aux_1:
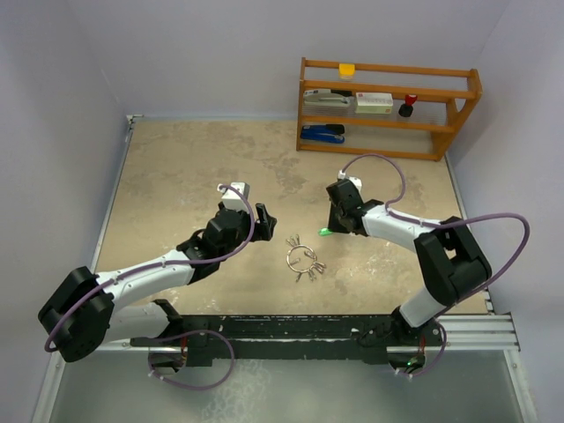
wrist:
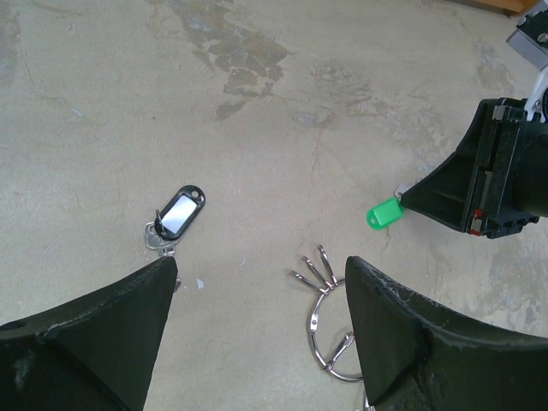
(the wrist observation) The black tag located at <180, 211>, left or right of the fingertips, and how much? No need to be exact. About 0.07 meters to the left.
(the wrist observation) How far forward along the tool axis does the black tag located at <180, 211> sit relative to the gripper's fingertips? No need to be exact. The black tag located at <180, 211> is 0.09 meters ahead.
